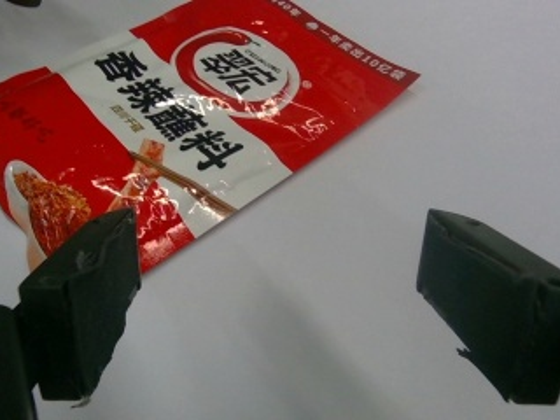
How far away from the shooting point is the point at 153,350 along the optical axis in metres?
0.144

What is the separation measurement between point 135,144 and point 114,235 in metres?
0.112

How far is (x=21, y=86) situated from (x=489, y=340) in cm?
23.8

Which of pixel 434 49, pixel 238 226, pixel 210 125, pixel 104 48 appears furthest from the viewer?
pixel 434 49

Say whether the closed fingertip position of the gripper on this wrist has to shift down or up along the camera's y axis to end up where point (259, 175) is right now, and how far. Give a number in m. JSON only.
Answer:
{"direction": "up", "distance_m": 0.023}

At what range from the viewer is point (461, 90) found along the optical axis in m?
0.240

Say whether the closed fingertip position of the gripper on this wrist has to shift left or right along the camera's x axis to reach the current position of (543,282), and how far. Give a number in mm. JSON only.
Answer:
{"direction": "right", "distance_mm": 45}

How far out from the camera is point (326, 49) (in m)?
0.243

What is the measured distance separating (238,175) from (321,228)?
0.151 feet

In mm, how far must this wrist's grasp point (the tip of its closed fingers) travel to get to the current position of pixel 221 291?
59

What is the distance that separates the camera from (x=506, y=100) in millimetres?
239

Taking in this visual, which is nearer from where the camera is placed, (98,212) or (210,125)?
(98,212)

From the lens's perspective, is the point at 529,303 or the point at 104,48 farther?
the point at 104,48

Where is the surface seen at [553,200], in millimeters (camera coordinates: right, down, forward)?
(136, -5, 201)

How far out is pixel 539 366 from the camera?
2.76 inches

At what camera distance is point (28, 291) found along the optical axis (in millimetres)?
59

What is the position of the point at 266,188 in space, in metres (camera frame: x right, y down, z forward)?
(-0.007, -0.011, 0.185)

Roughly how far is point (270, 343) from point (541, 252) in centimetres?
13.2

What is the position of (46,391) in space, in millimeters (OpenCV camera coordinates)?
(-41, 32, 63)

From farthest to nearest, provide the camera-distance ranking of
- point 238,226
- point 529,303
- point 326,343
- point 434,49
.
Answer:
point 434,49, point 238,226, point 326,343, point 529,303

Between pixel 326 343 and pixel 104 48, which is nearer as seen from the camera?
pixel 326 343

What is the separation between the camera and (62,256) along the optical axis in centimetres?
6.9

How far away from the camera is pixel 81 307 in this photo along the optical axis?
6.4 centimetres

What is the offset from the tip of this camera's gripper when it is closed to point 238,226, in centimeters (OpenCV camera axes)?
(-1.8, 0.1, 6.3)

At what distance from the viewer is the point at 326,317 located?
0.158 metres

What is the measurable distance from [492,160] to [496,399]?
0.396 feet

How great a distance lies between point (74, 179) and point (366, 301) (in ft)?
0.453
